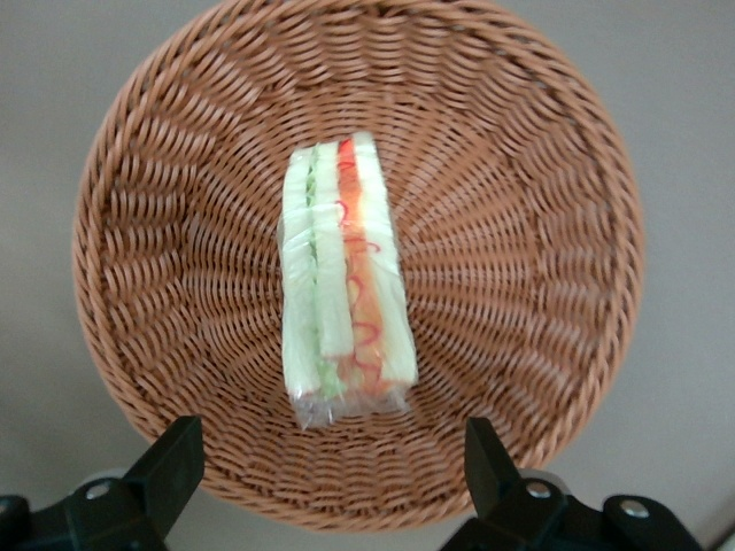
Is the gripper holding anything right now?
No, its jaws are empty.
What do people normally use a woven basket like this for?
It is normally used for holding, serving or carrying things such as bread or fruit.
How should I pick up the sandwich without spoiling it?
Grip it gently around its sides so the soft bread and filling don't get squashed.
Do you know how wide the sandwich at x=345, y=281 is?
approx. 46 mm
